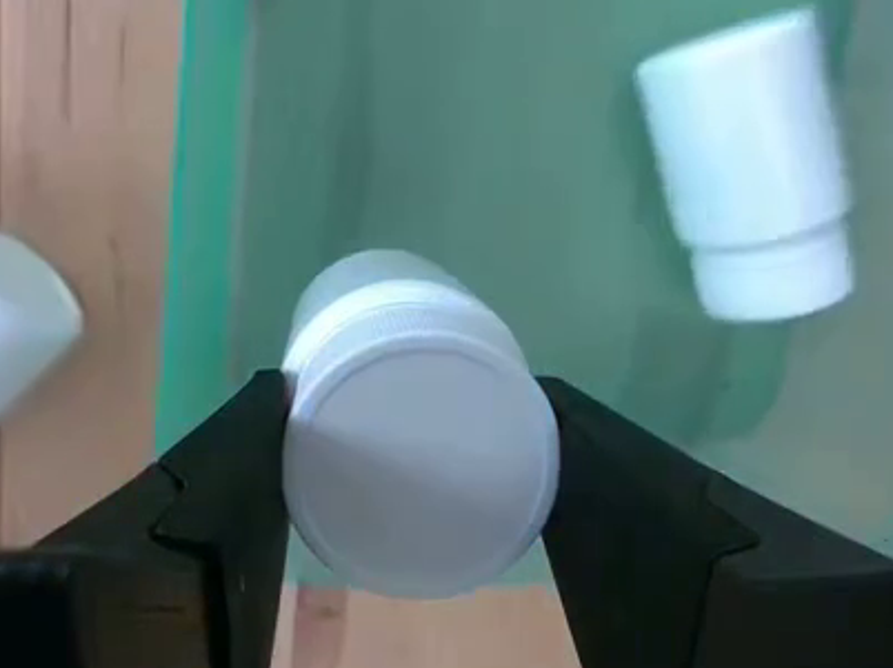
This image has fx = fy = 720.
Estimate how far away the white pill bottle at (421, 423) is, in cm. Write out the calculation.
Physical span ≈ 3.4 cm
Edges: (287, 423), (556, 423)
Span in the image = 556 - 287 = 269 px
Depth = focal length · physical span / span in the image = 720 · 3.4 / 269 = 9.1 cm
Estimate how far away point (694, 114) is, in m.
0.17
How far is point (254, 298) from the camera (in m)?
0.20
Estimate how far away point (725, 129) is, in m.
0.17
